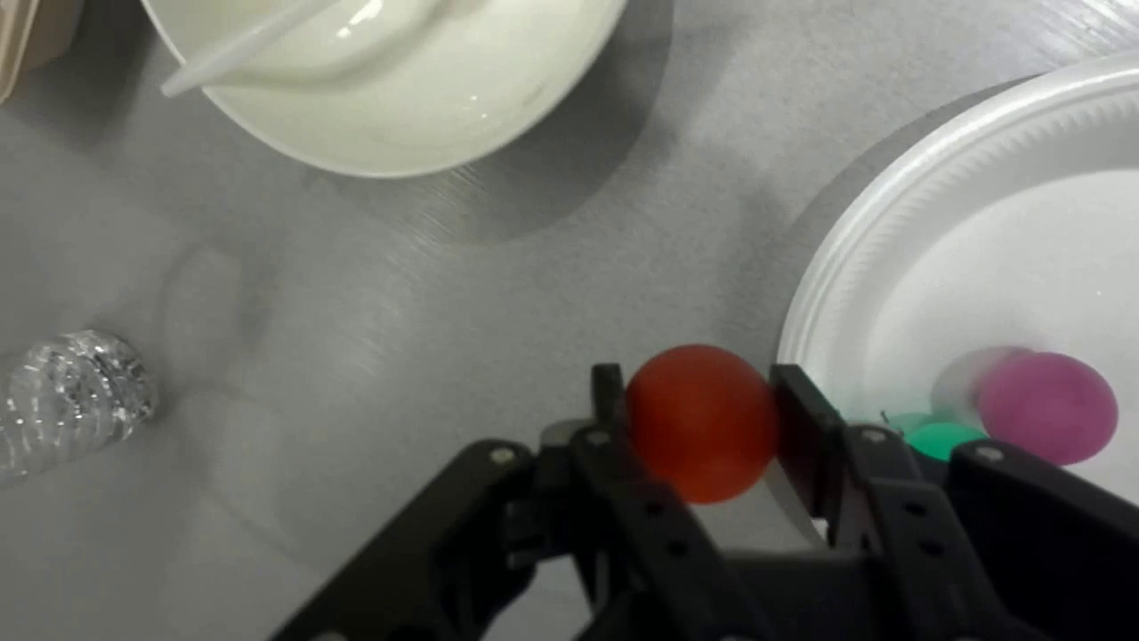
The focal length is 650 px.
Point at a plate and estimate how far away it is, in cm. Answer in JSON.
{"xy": [1022, 259], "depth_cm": 23.5}
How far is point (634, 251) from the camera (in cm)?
27.7
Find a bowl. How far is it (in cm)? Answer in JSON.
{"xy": [481, 97], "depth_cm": 25.0}
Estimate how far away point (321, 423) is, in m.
0.347
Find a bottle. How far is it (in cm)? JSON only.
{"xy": [76, 401], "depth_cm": 33.4}
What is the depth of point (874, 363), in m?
0.256
